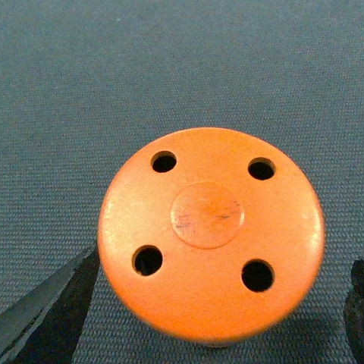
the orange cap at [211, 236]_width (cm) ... 5.3
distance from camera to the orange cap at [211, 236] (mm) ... 68
